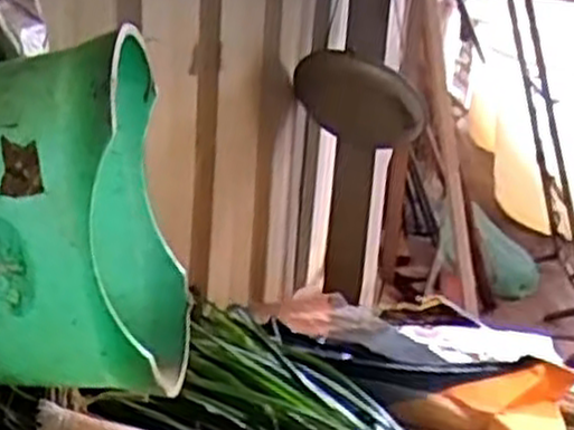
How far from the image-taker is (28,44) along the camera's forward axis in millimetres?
797

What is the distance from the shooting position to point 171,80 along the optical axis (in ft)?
4.156

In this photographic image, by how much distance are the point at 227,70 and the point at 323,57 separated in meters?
0.200

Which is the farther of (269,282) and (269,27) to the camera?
(269,282)

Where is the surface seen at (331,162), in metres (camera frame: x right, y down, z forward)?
(0.085, -0.101, 1.694)

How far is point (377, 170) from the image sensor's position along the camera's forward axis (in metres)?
1.708

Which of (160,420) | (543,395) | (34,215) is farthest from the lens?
(543,395)

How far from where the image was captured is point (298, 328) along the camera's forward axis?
1.261 m

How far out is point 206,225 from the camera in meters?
1.414

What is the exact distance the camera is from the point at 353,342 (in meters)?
1.168

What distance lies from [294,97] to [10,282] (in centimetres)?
99.3

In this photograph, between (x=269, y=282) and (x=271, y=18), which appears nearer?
(x=271, y=18)

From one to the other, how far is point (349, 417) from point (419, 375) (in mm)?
206

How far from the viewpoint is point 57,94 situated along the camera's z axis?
0.650 m

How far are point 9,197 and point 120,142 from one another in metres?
0.199

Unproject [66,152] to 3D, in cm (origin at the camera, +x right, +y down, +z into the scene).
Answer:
(-16.2, -4.6, 63.5)

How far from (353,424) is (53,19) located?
559 mm

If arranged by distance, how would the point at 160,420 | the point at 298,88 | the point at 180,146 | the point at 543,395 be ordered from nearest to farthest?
the point at 160,420
the point at 543,395
the point at 180,146
the point at 298,88

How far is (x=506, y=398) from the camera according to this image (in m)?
1.058

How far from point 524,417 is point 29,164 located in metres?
0.669

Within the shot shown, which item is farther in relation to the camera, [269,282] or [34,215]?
[269,282]

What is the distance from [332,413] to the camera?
0.906m

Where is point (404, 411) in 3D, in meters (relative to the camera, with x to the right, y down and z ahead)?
(0.141, 0.238, 1.085)
